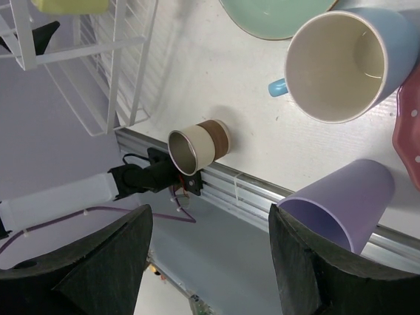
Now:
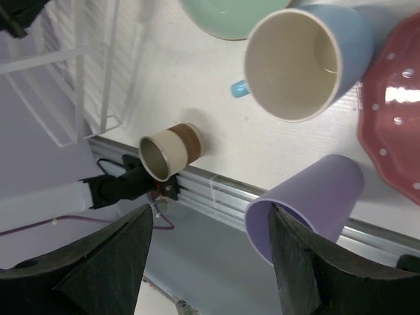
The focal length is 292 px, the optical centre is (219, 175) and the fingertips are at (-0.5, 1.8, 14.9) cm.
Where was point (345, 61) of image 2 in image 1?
[391, 64]
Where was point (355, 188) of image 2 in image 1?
[385, 194]
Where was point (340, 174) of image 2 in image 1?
[371, 179]
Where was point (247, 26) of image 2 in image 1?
[288, 27]
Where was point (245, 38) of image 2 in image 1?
[285, 38]
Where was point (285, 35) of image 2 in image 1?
[329, 36]
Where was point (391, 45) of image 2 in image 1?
out of view
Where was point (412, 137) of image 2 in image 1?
out of view
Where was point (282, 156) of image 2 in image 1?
[311, 157]
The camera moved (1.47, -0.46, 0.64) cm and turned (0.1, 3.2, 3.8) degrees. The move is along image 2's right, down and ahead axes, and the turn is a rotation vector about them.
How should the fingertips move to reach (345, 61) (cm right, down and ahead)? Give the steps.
Same point in image 1: (391, 64)
Lens distortion: small
Without the rotation = (391, 64) rotated by (-0.1, -3.2, -3.8) degrees = (362, 58)
Shift in x = 362 - 345 = 17 px
Pixels from centre = 362 - 219 = 143 px
Depth = (focal length · move right - pixels from centre · move ahead) / shift = (292 · 1.47 - 143 · 0.64) / 17 = (429.24 - 91.52) / 17 = 337.72 / 17 = 19.9 cm
Right of the camera ≈ 8.7 cm
Down from the camera ≈ -7.9 cm
Offset = (right, down, depth) - fingertips = (8.7, -7.9, 19.9) - (-0.5, 1.8, 14.9) = (9.2, -9.7, 5.0) cm
Between the fingers? no
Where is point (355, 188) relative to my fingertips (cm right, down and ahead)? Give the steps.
Same point in image 1: (385, 194)
Lens distortion: small, but the parallax is too slight for a reliable depth
Depth by eye ≈ 30.6 cm
Right of the camera ≈ 14.4 cm
Down from the camera ≈ 1.3 cm
Offset = (right, down, depth) - fingertips = (14.4, 1.3, 30.6) - (-0.5, 1.8, 14.9) = (14.9, -0.5, 15.7) cm
Between the fingers? no
